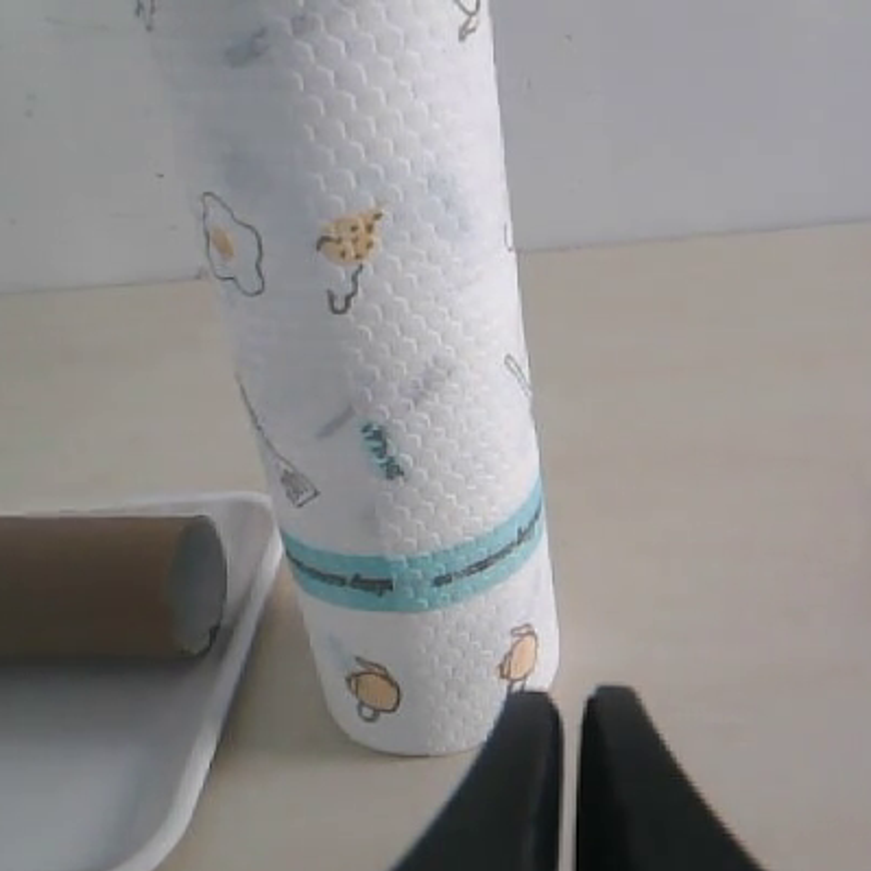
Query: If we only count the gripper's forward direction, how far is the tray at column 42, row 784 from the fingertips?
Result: 195 millimetres.
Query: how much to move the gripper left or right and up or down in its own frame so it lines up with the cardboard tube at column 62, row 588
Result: 173 millimetres left, 92 millimetres down.
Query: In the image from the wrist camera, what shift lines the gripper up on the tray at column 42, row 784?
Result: 171 millimetres left, 144 millimetres down.
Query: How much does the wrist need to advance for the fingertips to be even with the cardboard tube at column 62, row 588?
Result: 234 millimetres.
